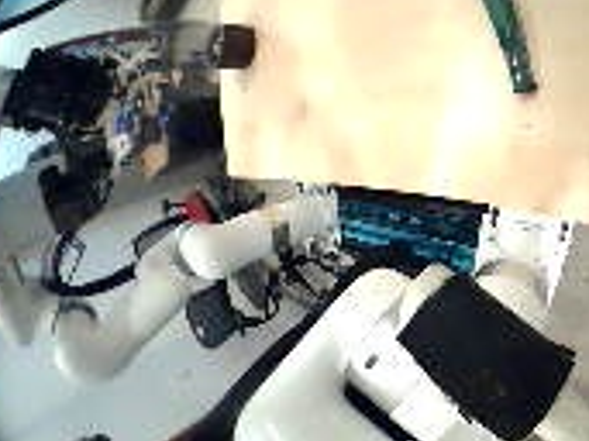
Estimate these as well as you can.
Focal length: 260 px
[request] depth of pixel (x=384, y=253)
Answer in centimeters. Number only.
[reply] 50.1
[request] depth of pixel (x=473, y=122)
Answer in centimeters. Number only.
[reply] 28.0
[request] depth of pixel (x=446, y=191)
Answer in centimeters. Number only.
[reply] 33.8
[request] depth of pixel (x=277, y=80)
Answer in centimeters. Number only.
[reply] 58.5
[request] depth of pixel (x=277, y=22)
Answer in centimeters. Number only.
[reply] 54.0
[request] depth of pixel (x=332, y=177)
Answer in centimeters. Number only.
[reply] 52.5
